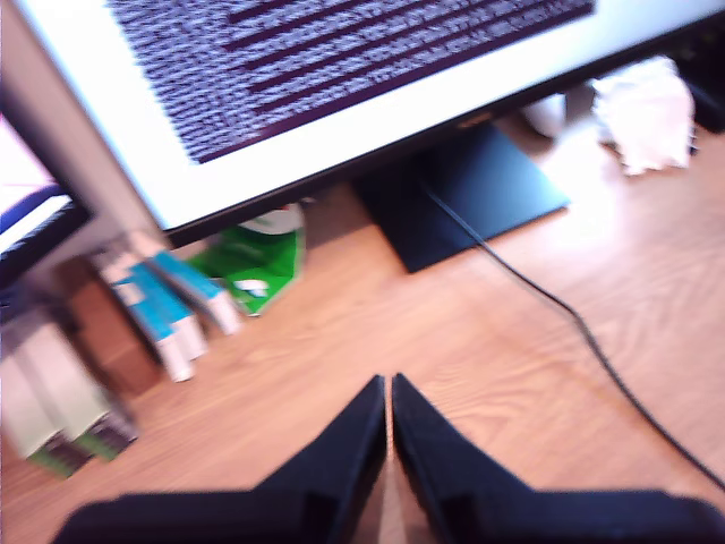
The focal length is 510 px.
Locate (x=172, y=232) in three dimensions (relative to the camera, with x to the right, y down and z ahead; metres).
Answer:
(-0.159, -0.039, 0.404)

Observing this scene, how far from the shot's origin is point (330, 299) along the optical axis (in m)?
0.496

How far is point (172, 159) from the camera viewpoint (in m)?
0.368

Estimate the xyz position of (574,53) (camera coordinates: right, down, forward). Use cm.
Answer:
(17.0, -19.5, 44.0)

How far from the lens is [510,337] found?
0.437 metres

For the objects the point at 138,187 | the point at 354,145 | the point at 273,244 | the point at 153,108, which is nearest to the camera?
the point at 153,108

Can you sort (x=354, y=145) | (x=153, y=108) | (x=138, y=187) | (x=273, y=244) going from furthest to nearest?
1. (x=273, y=244)
2. (x=354, y=145)
3. (x=138, y=187)
4. (x=153, y=108)

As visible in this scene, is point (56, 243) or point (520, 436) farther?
point (56, 243)

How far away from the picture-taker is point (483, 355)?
43.1 cm

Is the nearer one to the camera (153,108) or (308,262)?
(153,108)

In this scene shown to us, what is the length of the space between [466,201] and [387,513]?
320 mm

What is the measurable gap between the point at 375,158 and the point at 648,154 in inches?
11.81

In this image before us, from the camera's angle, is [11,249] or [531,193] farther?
[531,193]

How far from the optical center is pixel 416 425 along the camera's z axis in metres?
0.102

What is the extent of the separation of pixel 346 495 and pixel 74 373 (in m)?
0.422

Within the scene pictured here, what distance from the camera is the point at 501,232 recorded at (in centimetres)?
50.8

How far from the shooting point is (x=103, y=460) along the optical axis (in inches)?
16.72

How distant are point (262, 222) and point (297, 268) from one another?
0.196ft

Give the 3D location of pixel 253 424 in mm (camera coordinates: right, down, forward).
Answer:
(-101, 118, 424)

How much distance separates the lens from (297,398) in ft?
1.421

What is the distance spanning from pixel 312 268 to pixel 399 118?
0.184 meters

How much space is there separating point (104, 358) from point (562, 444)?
1.199 feet

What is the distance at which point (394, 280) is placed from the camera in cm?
49.9
